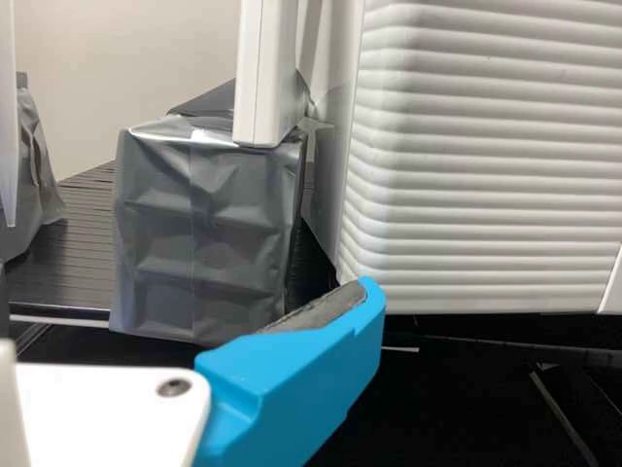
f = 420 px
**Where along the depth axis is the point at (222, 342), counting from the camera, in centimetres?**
23.0 centimetres

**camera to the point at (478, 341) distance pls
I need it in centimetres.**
26.1 centimetres

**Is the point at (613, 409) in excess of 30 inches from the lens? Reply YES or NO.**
NO

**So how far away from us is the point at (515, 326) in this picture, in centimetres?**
27.5 centimetres

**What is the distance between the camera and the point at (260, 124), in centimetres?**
18.0 centimetres

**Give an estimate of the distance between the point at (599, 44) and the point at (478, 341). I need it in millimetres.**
169 millimetres

